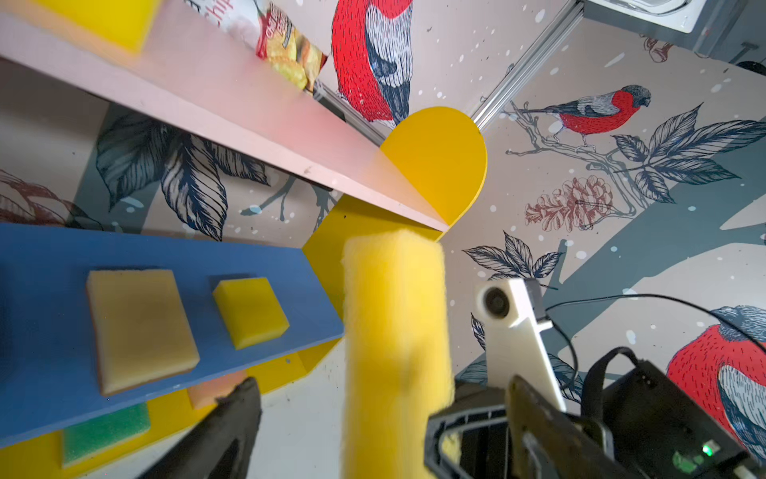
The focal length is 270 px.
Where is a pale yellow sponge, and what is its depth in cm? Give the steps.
Location: (253, 316)
Endpoints: (238, 279), (264, 341)
Span in the image = √((264 − 238)² + (341 − 279)²) = 67 px
Real span ≈ 8.8 cm
Depth = focal length × real span / span in the image = 270 × 8.8 / 67 = 35.5 cm
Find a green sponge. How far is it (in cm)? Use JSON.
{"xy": [97, 434], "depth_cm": 29.0}
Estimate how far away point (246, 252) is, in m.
0.467
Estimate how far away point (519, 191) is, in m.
0.671
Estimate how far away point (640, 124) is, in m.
0.555
